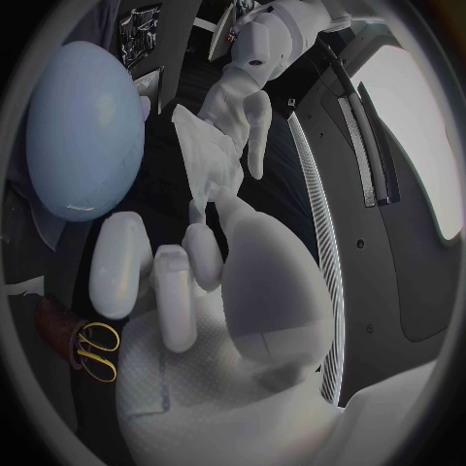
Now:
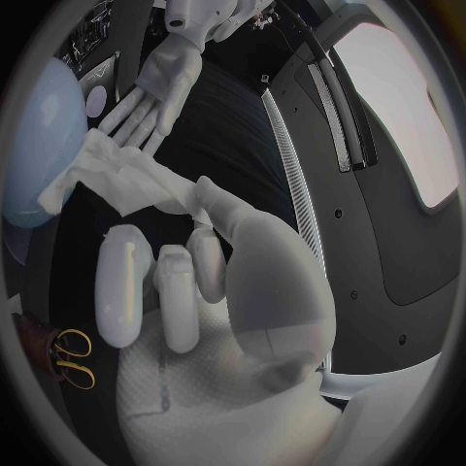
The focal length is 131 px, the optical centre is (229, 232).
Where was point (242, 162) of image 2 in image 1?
[268, 185]
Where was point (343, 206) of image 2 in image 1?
[365, 237]
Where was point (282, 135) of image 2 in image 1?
[308, 160]
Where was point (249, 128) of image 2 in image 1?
[277, 151]
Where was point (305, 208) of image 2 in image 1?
[327, 236]
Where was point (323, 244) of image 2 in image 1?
[343, 274]
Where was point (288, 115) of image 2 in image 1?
[314, 140]
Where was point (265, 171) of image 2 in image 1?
[290, 195]
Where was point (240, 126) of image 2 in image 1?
[268, 149]
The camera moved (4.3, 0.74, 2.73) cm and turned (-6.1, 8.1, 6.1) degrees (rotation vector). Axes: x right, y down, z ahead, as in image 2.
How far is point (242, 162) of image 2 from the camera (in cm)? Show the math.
Same point in image 1: (268, 185)
Lens distortion: too large to triangulate
Depth ≈ 112.5 cm
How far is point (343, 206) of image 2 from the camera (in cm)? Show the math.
Same point in image 1: (365, 237)
Lens distortion: too large to triangulate
Depth ≈ 102.0 cm
